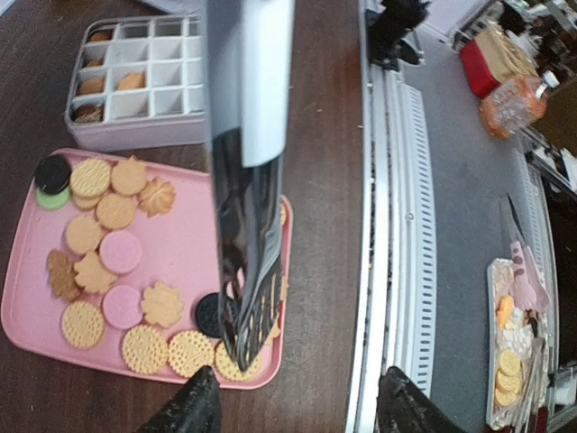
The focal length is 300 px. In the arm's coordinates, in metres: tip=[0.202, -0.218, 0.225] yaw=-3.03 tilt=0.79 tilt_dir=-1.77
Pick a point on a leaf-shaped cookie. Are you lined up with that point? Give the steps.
Leaf-shaped cookie: pixel (93, 277)
Spot straight below the gripper: (236, 340)
Offset right in the picture ≈ -0.149 m
Offset up in the picture ≈ 0.049 m
Picture right, in the arm's axes = (cos(yaw), sin(yaw)) = (cos(-3.03), sin(-3.03)) = (-0.994, -0.111)
Picture up, in the arm's axes = (-sin(yaw), cos(yaw)) = (0.111, -0.994)
Move = offset right * picture right + offset up * picture up = -0.149 * (-0.994, -0.111) + 0.049 * (0.111, -0.994) = (0.154, -0.032) m
Target = tip + move = (0.202, -0.218) + (0.154, -0.032) = (0.356, -0.250) m
Distance to move = sqrt(0.154^2 + (-0.032)^2) = 0.157 m
Lined up (within 0.02 m)? 0.157 >= 0.02, so no
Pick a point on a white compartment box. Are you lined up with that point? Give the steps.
White compartment box: pixel (139, 71)
Spot straight below the gripper: (236, 340)
Offset right in the picture ≈ -0.147 m
Offset up in the picture ≈ 0.285 m
Picture right, in the arm's axes = (cos(yaw), sin(yaw)) = (cos(-3.03), sin(-3.03)) = (-0.994, -0.111)
Picture up, in the arm's axes = (-sin(yaw), cos(yaw)) = (0.111, -0.994)
Move = offset right * picture right + offset up * picture up = -0.147 * (-0.994, -0.111) + 0.285 * (0.111, -0.994) = (0.178, -0.267) m
Target = tip + move = (0.202, -0.218) + (0.178, -0.267) = (0.380, -0.485) m
Distance to move = sqrt(0.178^2 + (-0.267)^2) = 0.321 m
Lined up (within 0.02 m)? 0.321 >= 0.02, so no
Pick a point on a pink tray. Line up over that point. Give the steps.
Pink tray: pixel (178, 238)
Spot straight below the gripper: (236, 340)
Offset right in the picture ≈ -0.066 m
Offset up in the picture ≈ 0.102 m
Picture right, in the arm's axes = (cos(yaw), sin(yaw)) = (cos(-3.03), sin(-3.03)) = (-0.994, -0.111)
Picture up, in the arm's axes = (-sin(yaw), cos(yaw)) = (0.111, -0.994)
Move = offset right * picture right + offset up * picture up = -0.066 * (-0.994, -0.111) + 0.102 * (0.111, -0.994) = (0.077, -0.094) m
Target = tip + move = (0.202, -0.218) + (0.077, -0.094) = (0.279, -0.312) m
Distance to move = sqrt(0.077^2 + (-0.094)^2) = 0.122 m
Lined up before the move (within 0.02 m)? 0.122 >= 0.02, so no
